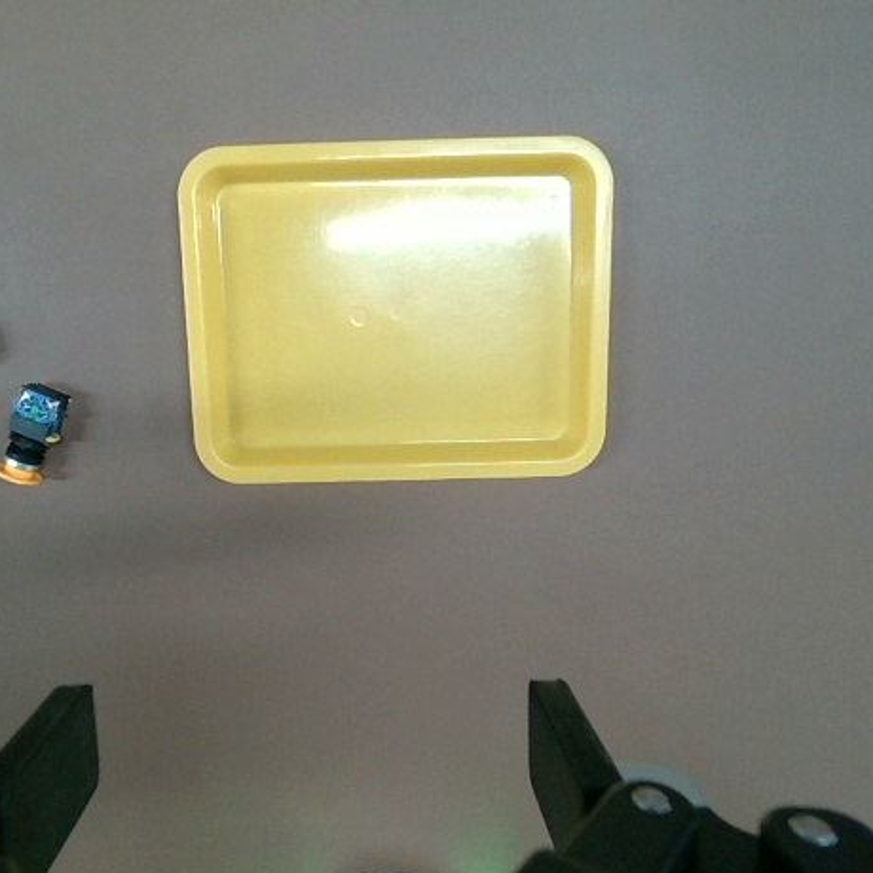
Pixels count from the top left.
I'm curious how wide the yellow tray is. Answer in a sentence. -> It's about 0.329m across.
